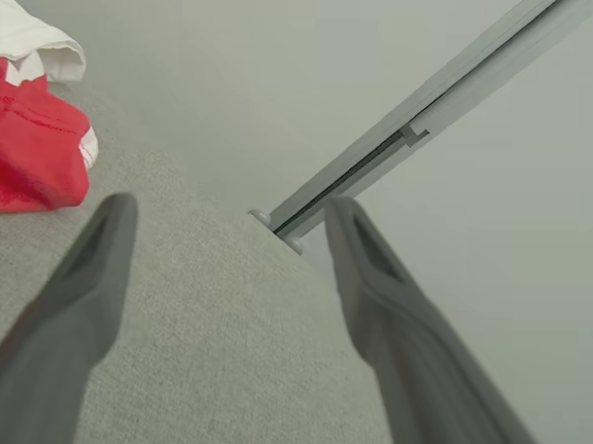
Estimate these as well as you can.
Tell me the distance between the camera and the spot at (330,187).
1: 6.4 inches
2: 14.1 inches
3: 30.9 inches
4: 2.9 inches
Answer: 3
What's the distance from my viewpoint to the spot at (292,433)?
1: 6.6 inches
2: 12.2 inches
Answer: 2
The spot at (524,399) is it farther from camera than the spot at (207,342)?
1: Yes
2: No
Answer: 1
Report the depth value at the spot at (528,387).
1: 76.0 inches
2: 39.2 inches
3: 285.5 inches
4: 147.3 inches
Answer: 2
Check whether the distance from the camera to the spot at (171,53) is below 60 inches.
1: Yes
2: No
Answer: 1
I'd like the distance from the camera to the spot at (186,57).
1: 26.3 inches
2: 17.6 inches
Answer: 1
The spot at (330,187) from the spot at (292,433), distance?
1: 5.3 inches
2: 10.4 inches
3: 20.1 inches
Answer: 3
